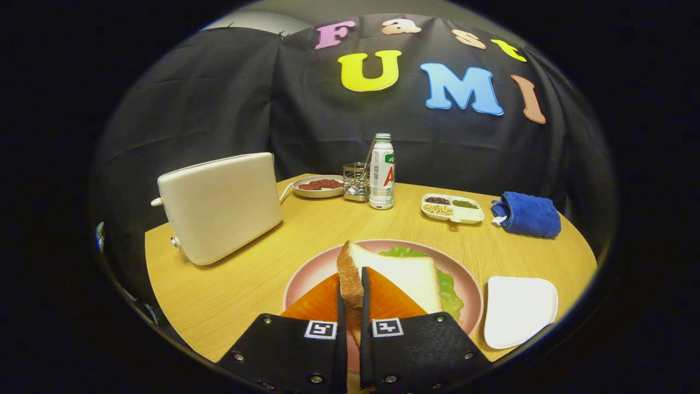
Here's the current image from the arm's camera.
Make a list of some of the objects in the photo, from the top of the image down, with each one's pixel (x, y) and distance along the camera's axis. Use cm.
1. white bottle: [382, 161], 40.3 cm
2. white divided plate: [324, 192], 50.9 cm
3. white toaster: [213, 209], 20.4 cm
4. white divided plate: [465, 215], 36.3 cm
5. pink plate: [322, 266], 21.4 cm

